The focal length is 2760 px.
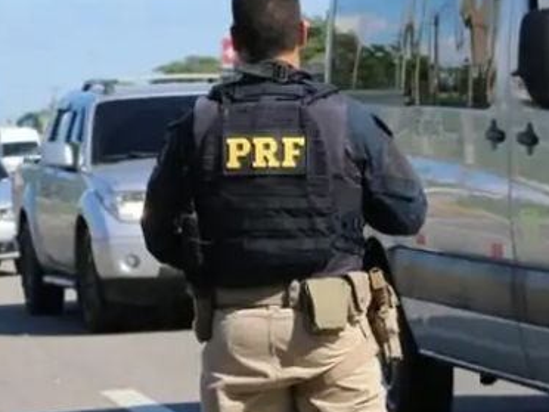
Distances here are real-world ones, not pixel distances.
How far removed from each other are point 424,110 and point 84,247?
30.2 ft

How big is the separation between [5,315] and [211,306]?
56.1 feet

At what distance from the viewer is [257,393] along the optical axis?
21.7ft

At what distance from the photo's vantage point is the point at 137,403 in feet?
49.4

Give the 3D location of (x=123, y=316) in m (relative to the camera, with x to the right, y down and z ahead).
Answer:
(-1.12, 0.82, 20.53)

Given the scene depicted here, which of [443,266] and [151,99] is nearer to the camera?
[443,266]

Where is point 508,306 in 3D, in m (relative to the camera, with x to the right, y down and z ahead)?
(0.92, 0.40, 10.88)

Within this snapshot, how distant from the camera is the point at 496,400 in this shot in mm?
14341

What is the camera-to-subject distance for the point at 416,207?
6.70 metres

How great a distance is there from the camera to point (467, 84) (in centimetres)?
1123

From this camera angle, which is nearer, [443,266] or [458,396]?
[443,266]

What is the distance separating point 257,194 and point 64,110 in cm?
1631

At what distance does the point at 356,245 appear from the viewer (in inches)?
264

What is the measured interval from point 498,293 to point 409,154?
3.82 feet

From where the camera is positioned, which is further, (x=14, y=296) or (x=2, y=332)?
(x=14, y=296)

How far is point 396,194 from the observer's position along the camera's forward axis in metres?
6.66

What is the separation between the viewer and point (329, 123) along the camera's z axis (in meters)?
6.57

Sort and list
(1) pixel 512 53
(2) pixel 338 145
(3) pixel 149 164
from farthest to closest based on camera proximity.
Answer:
1. (3) pixel 149 164
2. (1) pixel 512 53
3. (2) pixel 338 145

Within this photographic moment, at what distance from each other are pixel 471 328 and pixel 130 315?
31.3 feet

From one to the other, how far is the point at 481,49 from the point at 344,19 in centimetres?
238

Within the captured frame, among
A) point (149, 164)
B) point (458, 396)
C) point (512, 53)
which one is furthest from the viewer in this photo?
point (149, 164)

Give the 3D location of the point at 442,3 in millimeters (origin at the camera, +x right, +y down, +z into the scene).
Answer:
(707, -853, 11644)

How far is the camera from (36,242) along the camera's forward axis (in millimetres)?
23000
